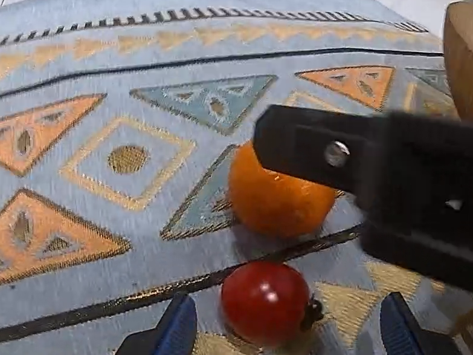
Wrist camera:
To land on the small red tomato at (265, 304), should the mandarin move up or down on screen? down
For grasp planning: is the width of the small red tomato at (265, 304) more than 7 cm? no
